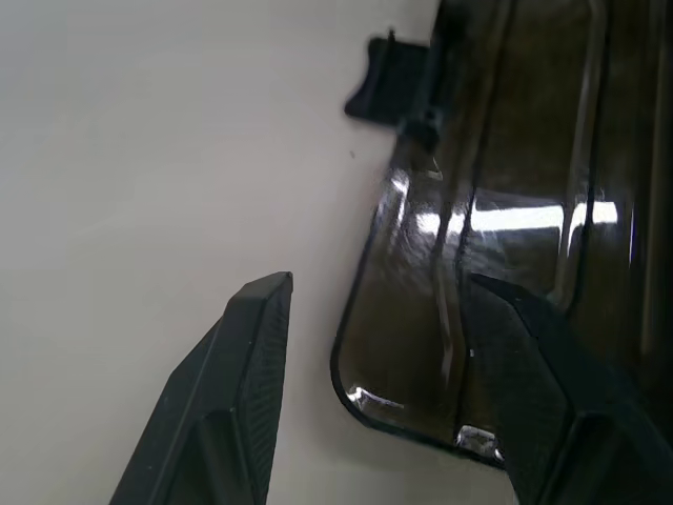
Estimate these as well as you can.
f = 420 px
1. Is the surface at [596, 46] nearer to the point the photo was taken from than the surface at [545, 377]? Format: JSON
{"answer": false}
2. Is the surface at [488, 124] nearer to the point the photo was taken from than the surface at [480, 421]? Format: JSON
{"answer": false}
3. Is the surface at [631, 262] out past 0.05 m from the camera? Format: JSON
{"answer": true}
